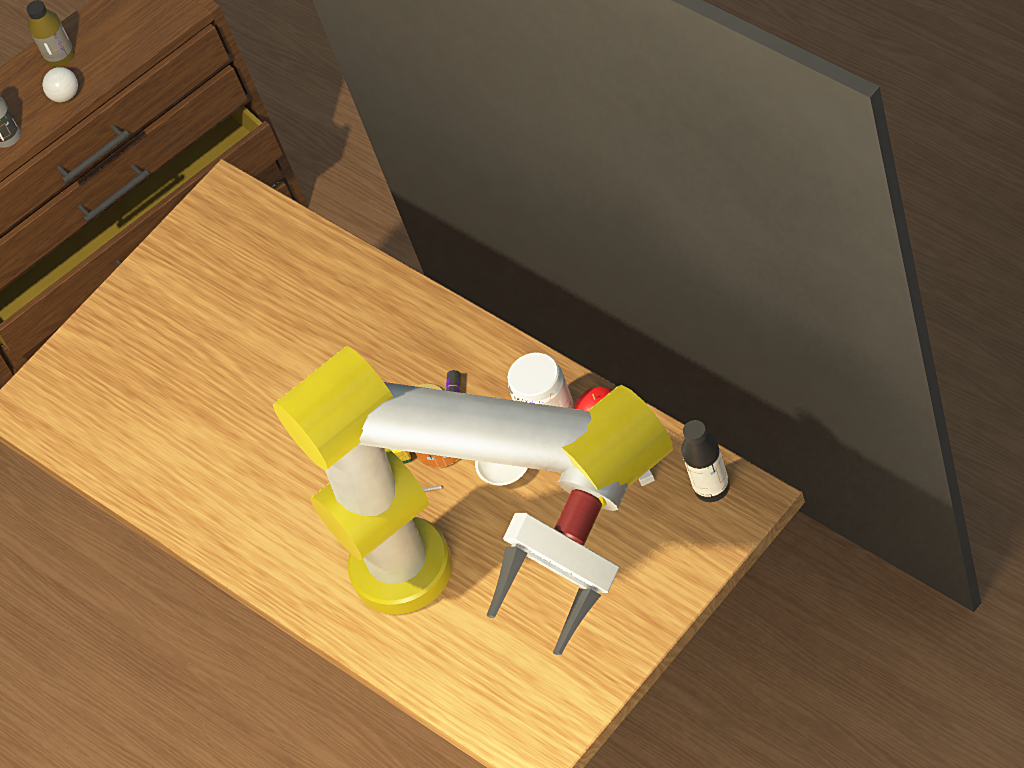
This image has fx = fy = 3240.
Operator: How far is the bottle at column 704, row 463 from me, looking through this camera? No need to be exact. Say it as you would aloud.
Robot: Fourteen feet.
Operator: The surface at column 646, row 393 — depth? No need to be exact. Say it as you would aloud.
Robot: Seventeen feet.
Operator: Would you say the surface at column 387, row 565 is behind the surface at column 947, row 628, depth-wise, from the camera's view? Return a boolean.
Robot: False
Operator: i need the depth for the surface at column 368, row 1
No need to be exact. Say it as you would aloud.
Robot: Sixteen feet.
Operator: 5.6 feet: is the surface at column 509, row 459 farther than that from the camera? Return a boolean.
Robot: True
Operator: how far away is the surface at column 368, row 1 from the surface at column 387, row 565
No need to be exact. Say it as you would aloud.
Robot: Three feet.
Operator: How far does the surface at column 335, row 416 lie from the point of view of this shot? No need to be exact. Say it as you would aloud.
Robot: Thirteen feet.
